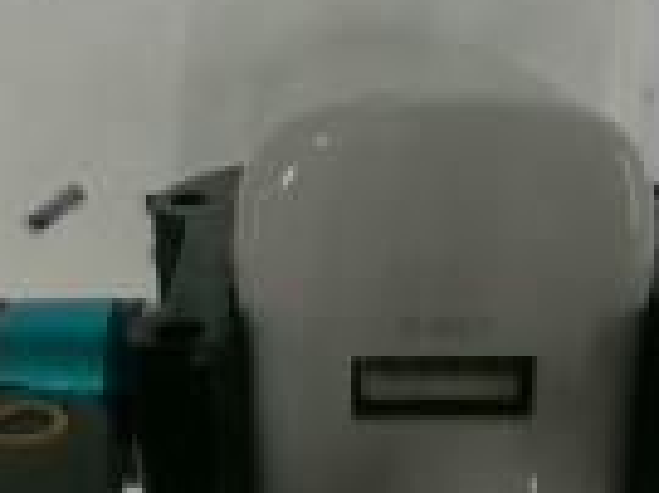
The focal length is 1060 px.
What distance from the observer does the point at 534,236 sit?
7.6 centimetres

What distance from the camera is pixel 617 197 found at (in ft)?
0.250

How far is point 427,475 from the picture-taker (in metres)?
0.075

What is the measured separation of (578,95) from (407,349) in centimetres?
6.3

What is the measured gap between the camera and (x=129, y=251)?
0.418ft

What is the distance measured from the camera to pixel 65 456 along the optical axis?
65 millimetres

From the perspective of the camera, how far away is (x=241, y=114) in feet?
0.408

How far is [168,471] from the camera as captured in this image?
0.241ft

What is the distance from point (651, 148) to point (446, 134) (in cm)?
9.4

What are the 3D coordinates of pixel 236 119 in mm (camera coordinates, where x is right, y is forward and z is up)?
(-11, 125, 15)

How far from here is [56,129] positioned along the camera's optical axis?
0.404 feet

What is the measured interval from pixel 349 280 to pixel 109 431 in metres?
0.020

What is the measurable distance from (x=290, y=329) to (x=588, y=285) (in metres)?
0.021

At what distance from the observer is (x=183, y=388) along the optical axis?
0.072 meters

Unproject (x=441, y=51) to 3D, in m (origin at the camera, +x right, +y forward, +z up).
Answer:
(0.013, 0.123, 0.022)

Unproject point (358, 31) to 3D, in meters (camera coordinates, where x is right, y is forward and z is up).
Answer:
(0.003, 0.123, 0.024)
